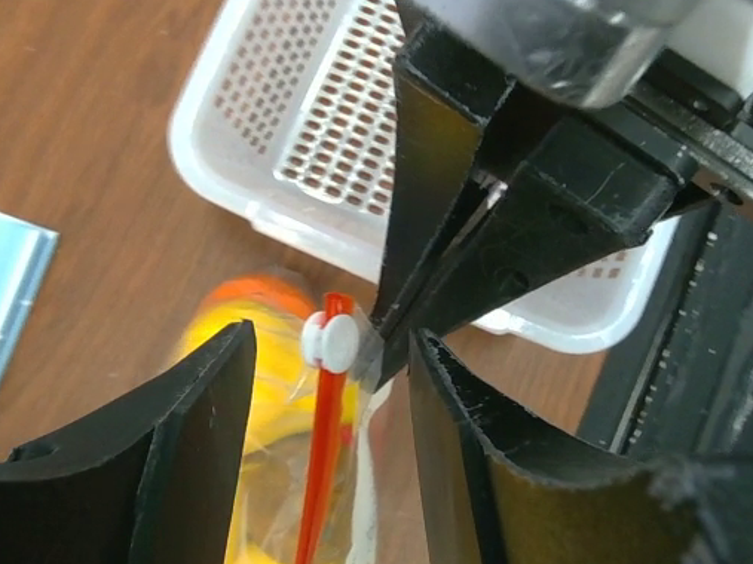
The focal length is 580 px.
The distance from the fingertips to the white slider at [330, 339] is 5 millimeters.
